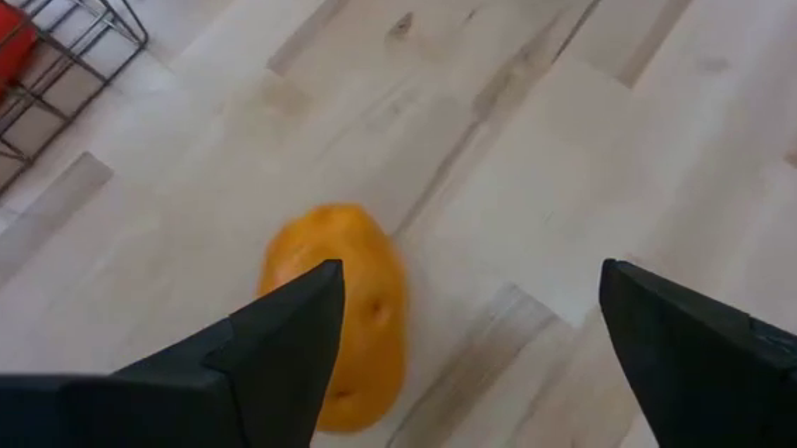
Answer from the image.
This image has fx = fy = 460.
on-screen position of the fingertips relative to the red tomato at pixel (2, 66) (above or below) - below
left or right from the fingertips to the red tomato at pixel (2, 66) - left
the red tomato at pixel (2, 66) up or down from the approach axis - up
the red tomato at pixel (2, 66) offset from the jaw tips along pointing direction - 15.3 cm
